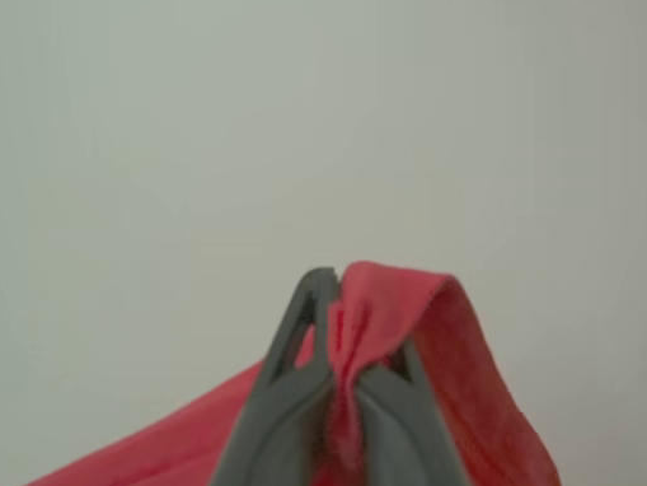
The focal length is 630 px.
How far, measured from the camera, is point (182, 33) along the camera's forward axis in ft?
1.372

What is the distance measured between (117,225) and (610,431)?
1.125 feet

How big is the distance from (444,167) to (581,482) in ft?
0.630

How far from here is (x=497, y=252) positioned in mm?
351

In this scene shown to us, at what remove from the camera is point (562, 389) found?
1.054 ft

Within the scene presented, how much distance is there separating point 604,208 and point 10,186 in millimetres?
408

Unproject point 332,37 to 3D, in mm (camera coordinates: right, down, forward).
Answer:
(5, -132, 396)

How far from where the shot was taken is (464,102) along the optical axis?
15.12 inches

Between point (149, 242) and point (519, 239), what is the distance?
0.849 ft

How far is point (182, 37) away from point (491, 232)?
0.242 meters

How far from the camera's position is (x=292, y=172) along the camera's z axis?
16.61 inches

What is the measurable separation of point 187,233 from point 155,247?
0.088ft

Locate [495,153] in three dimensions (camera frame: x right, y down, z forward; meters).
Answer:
(0.105, -0.054, 0.378)

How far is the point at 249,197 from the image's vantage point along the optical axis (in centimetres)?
43.3

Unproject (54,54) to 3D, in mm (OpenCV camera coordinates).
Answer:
(-193, -134, 443)

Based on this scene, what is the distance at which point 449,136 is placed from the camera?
0.390 metres

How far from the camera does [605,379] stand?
0.310 m

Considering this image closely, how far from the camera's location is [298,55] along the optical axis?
40.4cm
